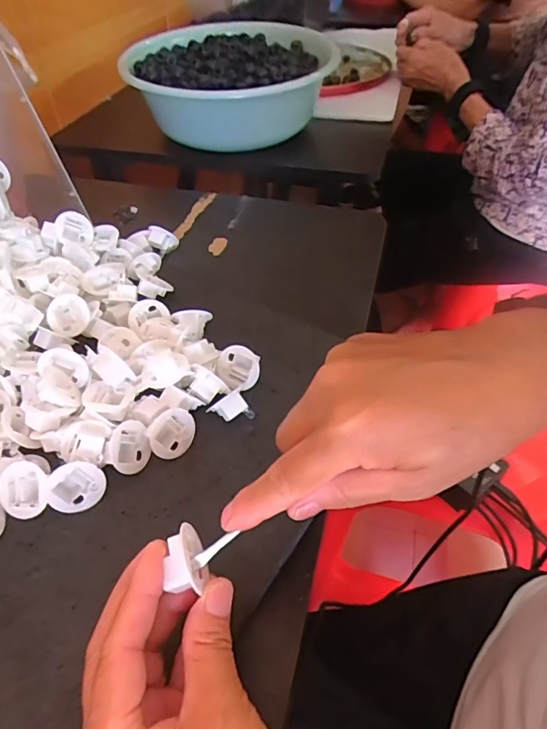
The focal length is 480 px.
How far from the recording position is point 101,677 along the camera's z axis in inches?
7.10

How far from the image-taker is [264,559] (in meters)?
0.264

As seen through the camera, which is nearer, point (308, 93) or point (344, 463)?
point (344, 463)

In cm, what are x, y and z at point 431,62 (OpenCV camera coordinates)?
(26.8, -51.2, 80.9)

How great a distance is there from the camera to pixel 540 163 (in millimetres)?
695

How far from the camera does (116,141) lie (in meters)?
0.785

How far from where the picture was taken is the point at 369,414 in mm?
188

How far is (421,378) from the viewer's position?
0.197 metres

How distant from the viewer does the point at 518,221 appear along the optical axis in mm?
799

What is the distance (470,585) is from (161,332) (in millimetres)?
368

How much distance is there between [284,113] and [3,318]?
1.574ft

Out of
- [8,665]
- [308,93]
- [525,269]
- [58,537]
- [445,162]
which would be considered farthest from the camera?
[445,162]

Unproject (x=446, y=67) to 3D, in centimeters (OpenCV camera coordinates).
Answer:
(29.0, -49.8, 80.1)

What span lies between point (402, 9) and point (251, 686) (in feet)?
5.746

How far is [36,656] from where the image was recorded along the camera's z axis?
0.238 meters

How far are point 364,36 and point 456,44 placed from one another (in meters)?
0.281

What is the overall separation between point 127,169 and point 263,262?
1.254ft

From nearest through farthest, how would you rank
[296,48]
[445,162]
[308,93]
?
1. [308,93]
2. [296,48]
3. [445,162]

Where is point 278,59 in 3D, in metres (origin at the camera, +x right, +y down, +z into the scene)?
(0.008, -0.432, 0.677)

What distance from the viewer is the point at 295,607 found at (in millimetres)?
259

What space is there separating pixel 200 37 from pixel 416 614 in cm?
82.0

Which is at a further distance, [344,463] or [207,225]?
[207,225]

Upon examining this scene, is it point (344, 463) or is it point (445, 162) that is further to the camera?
point (445, 162)
